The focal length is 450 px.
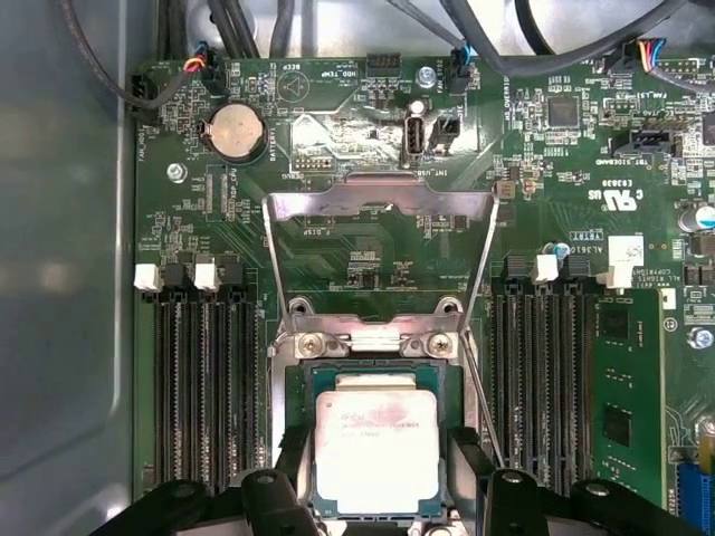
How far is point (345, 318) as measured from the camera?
0.534 feet

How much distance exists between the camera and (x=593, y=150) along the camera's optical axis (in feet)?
0.544

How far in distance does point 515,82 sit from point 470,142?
29 mm

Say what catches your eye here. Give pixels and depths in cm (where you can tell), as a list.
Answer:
- cpu cover [381, 200]
- thin locking lever [476, 385]: 16.1 cm

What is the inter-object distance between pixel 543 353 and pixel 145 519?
134 mm

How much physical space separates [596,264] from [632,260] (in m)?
0.014

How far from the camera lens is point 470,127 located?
16.7 centimetres

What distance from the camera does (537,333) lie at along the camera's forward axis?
0.528 feet

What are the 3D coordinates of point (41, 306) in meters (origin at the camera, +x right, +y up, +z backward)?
(-0.087, -0.009, -0.122)

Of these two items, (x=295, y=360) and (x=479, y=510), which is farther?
(x=295, y=360)

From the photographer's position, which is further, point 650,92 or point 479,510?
point 650,92

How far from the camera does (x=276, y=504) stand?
3.67 inches

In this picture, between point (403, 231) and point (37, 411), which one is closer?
point (37, 411)

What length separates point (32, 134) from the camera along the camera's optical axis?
0.119 metres

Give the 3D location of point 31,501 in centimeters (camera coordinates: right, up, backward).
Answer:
(-8.7, -6.2, -11.8)

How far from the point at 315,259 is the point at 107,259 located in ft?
0.239

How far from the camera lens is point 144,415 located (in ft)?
0.535

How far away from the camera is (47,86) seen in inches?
4.90
